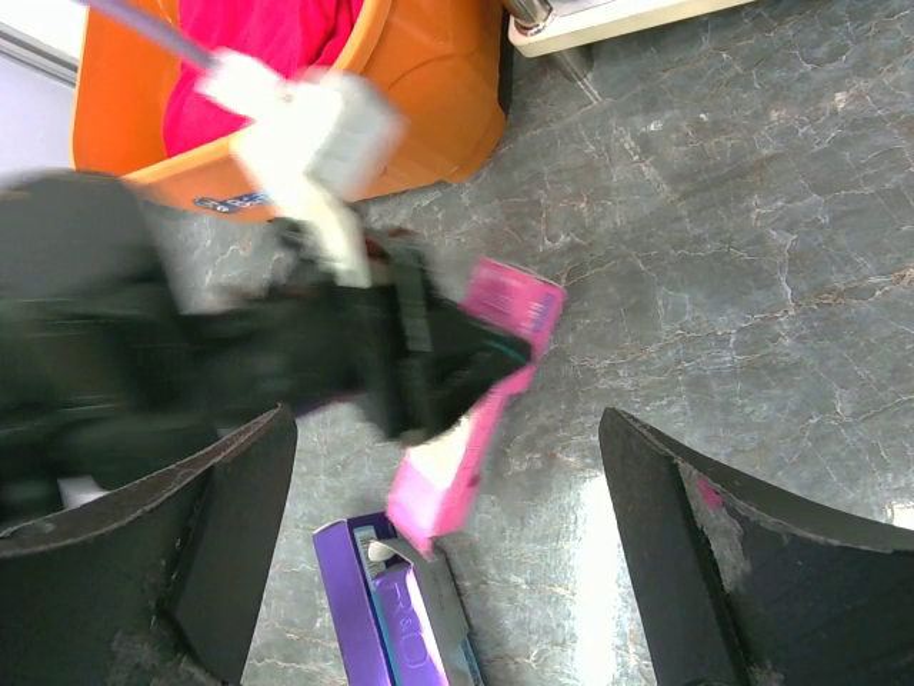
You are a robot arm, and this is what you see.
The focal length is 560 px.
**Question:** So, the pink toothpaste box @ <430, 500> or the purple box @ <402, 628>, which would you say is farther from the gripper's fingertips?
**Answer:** the purple box

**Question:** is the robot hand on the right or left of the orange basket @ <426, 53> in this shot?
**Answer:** right

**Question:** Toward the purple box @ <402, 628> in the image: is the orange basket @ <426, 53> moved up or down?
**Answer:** down

